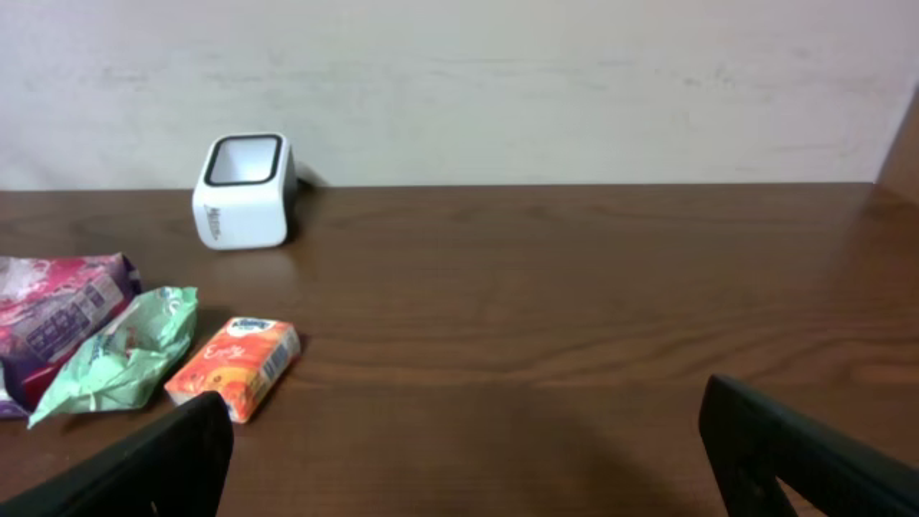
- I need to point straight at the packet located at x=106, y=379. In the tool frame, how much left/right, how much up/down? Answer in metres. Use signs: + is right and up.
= [-0.213, -0.113]
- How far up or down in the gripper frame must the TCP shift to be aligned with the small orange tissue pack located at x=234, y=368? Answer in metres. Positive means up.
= -0.116
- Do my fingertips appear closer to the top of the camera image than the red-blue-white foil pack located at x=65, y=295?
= no
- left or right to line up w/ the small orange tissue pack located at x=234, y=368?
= left
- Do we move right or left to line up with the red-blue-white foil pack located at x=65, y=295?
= left
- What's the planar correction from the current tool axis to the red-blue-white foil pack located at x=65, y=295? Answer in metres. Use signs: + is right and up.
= [-0.271, -0.086]
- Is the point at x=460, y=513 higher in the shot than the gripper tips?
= no
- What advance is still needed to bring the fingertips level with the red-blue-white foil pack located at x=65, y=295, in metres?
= 0.205
